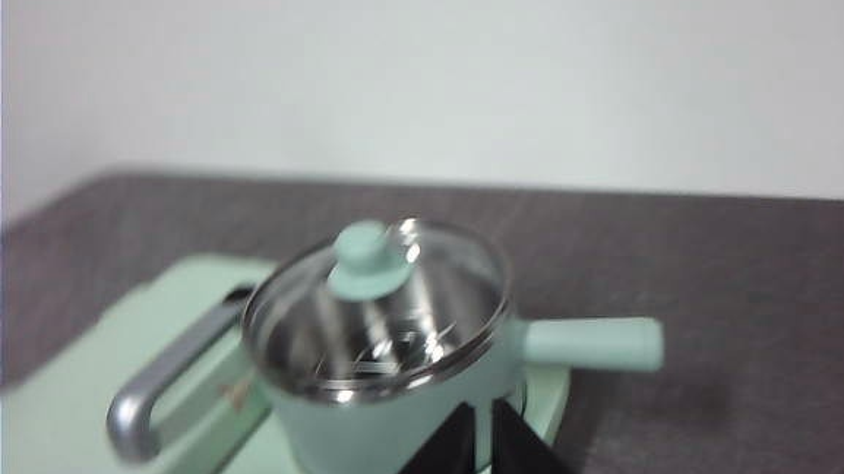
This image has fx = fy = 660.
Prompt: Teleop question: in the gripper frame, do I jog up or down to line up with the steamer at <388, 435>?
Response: down

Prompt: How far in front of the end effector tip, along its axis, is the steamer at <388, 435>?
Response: ~18.1 centimetres

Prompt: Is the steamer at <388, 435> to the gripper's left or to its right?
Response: left

